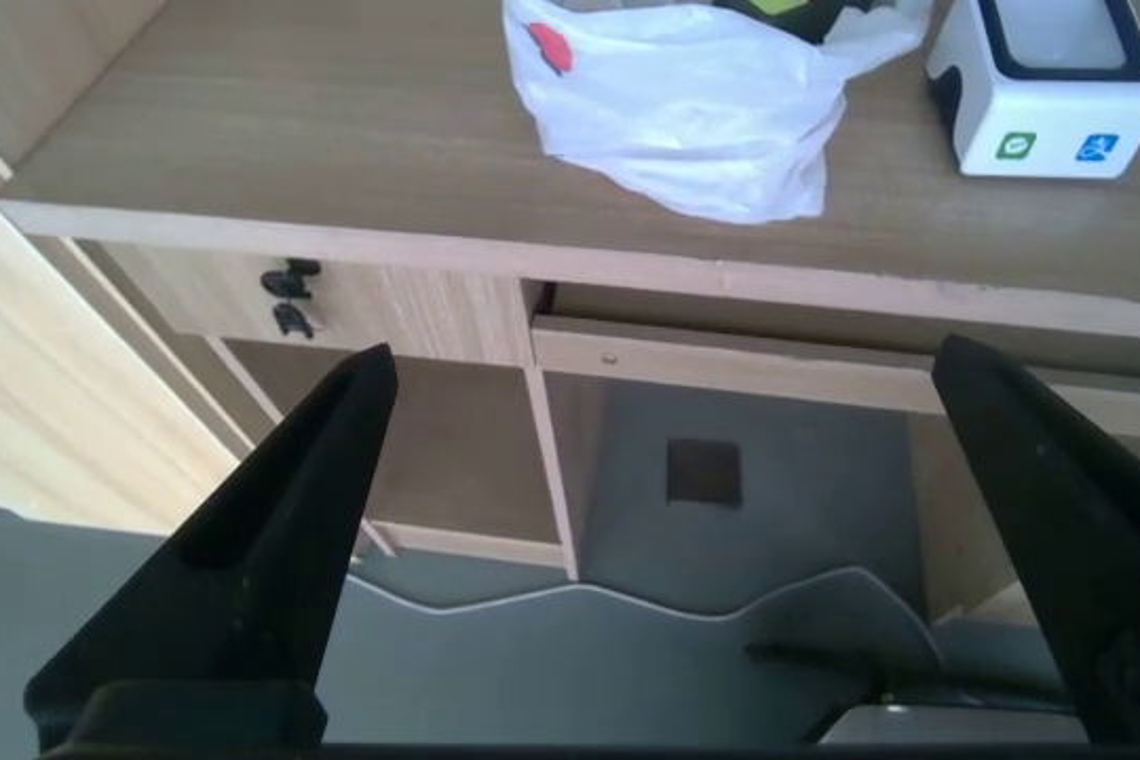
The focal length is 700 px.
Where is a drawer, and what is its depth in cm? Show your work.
Position in the image: (450, 315)
Edges: (138, 287), (527, 323)
Apparent size = sqrt((527 - 138)**2 + (323 - 287)**2) = 391 px
Real size ~ 29.4 cm
Distance from the camera = focal length * real size / apparent size = 700 * 29.4 / 391 = 52.6 cm
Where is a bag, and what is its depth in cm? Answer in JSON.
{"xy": [685, 98], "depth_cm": 33.0}
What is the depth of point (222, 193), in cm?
42.4
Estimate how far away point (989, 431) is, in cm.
11.3
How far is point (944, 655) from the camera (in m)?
0.925
